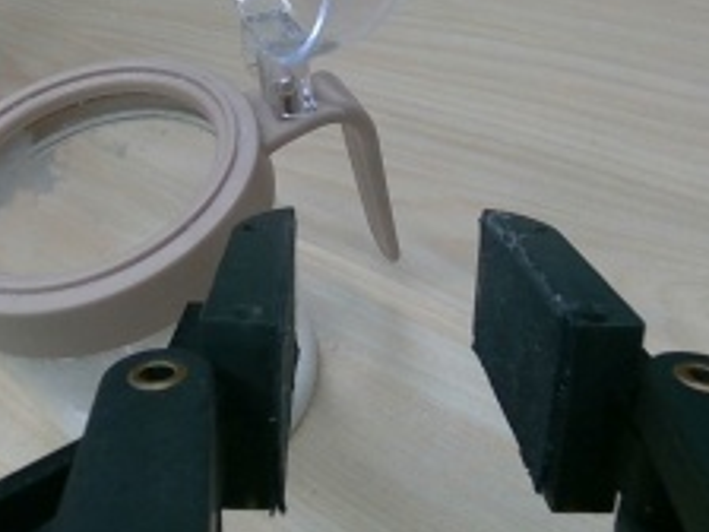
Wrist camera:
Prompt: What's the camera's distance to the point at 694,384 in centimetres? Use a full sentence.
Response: Along the camera's viewing axis, the point at 694,384 is 7.1 centimeters out.

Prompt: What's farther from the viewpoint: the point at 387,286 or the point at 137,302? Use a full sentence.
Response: Checking the point at 387,286 against the point at 137,302, the farther from the camera turns out to be the point at 387,286.

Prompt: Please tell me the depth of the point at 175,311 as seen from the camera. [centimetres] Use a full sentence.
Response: From the lens, the point at 175,311 is about 13.4 centimeters away.

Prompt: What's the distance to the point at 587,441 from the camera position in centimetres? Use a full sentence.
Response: Measured from the camera, the point at 587,441 is 7.9 centimeters away.

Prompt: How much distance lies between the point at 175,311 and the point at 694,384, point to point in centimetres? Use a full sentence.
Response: The 3D distance between the point at 175,311 and the point at 694,384 comes to 9.4 centimeters.

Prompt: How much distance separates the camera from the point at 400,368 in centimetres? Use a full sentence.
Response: The point at 400,368 sits 21.3 centimeters from the camera.

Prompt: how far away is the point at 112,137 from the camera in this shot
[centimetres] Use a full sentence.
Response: The distance between the lens and the point at 112,137 is 17.3 centimeters.

